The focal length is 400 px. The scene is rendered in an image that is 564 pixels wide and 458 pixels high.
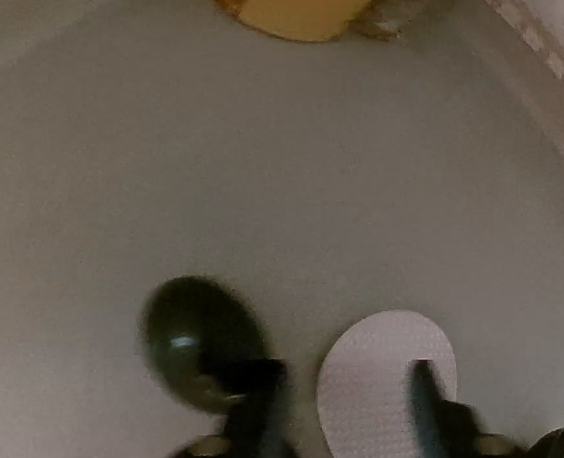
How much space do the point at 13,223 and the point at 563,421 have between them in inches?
10.55

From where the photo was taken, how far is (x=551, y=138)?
221mm

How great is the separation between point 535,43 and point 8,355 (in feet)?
0.973

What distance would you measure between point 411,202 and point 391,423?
9.3cm

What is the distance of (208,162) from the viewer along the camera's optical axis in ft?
0.452

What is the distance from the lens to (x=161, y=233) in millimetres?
123

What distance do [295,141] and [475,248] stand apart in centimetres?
9.9

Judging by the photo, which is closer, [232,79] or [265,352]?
[265,352]

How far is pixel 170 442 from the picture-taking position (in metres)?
0.101

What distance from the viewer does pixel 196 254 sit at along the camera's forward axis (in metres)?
0.125

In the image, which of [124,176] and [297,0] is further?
[297,0]

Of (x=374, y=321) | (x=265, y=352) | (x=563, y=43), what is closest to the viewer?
(x=265, y=352)

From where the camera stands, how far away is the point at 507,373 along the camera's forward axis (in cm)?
15.7

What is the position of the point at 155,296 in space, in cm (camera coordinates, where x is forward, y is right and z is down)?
(11.4, -3.8, 1.9)

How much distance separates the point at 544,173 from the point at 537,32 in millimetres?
97

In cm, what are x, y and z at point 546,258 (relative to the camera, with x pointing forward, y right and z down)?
(19.7, 15.3, 1.5)

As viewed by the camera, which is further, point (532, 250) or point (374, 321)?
point (532, 250)

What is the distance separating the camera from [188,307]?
0.110 meters

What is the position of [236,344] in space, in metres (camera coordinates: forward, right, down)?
(0.111, -0.014, 0.033)

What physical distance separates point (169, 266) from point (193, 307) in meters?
0.017

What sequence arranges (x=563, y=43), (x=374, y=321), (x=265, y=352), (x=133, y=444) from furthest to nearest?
1. (x=563, y=43)
2. (x=374, y=321)
3. (x=265, y=352)
4. (x=133, y=444)

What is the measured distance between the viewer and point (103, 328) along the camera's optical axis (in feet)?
0.349

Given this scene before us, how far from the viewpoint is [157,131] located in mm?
134
